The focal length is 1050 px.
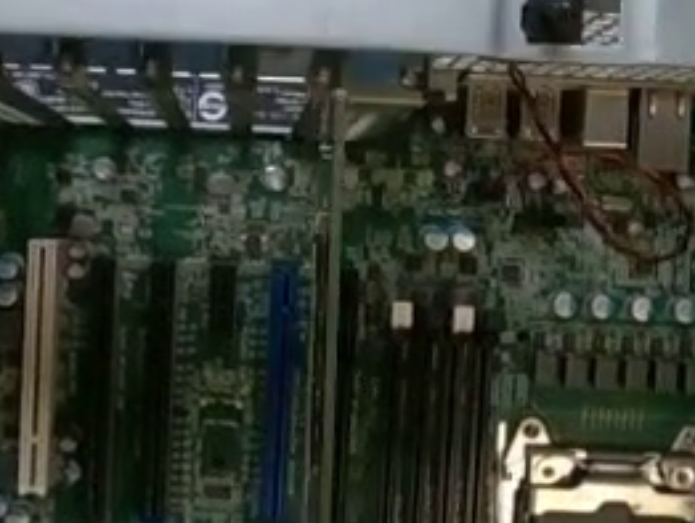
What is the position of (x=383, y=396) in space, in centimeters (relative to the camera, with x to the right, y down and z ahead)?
(1.2, 4.7, 36.5)

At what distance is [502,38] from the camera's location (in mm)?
214

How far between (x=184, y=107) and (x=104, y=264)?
7.8 centimetres

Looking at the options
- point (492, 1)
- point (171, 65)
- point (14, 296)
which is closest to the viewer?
point (492, 1)

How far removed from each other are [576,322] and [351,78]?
158 mm

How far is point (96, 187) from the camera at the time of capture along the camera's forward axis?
354 millimetres

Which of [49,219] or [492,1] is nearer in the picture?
[492,1]

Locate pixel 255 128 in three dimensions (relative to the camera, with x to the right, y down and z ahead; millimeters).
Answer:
(-30, -43, 336)

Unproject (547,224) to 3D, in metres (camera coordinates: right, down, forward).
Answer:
(0.067, -0.013, 0.363)

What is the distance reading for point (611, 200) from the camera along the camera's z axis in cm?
37.0

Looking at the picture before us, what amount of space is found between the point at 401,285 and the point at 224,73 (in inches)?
5.52

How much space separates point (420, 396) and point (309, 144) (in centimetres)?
9.5

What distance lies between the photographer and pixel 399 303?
1.140 ft

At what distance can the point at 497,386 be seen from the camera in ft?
1.21

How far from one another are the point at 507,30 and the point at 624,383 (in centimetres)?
18.8

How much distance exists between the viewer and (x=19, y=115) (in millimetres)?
319

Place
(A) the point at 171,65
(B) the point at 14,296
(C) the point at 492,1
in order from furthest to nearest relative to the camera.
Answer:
1. (B) the point at 14,296
2. (A) the point at 171,65
3. (C) the point at 492,1

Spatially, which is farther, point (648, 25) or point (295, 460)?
point (295, 460)

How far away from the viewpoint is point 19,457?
34.9 cm

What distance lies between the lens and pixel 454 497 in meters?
0.37

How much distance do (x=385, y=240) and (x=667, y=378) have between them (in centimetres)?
10.6

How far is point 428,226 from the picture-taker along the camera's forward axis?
36.4 centimetres
